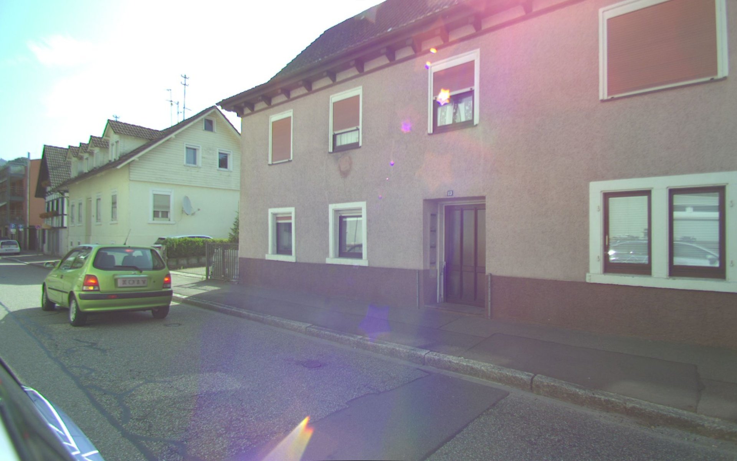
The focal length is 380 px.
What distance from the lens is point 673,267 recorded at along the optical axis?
5259mm

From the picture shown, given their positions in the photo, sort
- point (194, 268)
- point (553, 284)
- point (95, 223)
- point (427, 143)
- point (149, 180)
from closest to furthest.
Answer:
1. point (553, 284)
2. point (427, 143)
3. point (194, 268)
4. point (149, 180)
5. point (95, 223)

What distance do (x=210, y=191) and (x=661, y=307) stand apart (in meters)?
21.8

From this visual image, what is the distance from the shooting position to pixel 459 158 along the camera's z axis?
7.31 m

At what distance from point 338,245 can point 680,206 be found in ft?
21.7

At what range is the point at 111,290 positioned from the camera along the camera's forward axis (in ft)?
21.3

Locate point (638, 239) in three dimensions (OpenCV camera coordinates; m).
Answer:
(4.15, 0.15, 5.76)

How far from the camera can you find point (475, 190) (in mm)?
7081

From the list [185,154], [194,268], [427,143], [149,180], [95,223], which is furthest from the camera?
[95,223]

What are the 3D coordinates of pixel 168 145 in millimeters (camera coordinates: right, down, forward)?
(-10477, -4384, 20666)

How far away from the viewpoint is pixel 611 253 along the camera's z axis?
584 centimetres

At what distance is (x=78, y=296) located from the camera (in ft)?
21.5

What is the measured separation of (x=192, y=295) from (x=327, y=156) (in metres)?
5.15

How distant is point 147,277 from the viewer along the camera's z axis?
22.6 ft

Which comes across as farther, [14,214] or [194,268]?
[14,214]

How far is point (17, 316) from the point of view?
7.53 meters

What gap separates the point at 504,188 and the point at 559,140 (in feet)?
3.66

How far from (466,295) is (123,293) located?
719 cm

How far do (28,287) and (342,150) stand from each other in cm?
1160

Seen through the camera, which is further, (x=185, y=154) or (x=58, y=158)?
(x=58, y=158)

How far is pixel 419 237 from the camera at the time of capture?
7.89 metres

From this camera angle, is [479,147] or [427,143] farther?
[427,143]

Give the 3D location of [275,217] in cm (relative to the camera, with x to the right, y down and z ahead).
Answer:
(-258, -34, 1123)
